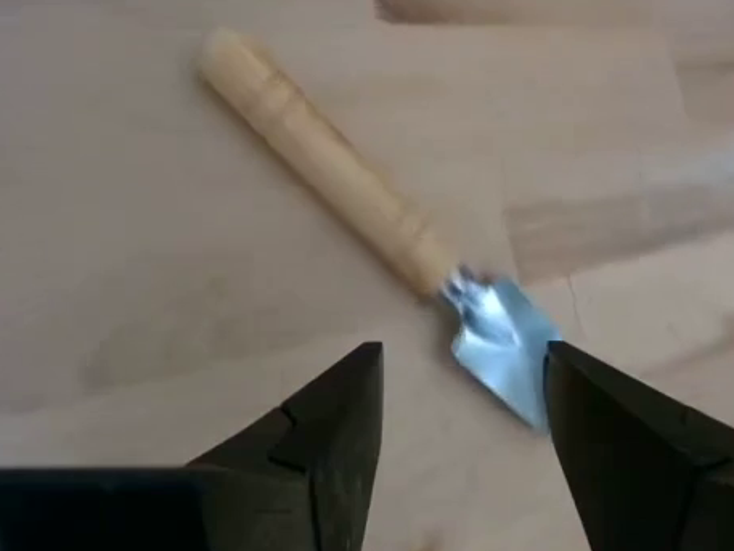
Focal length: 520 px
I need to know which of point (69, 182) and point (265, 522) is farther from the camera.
Point (69, 182) is deeper.

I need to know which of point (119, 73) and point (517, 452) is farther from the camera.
Point (517, 452) is deeper.

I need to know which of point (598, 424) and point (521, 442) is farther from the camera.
Point (521, 442) is deeper.

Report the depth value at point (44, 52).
Roughly 137 millimeters.

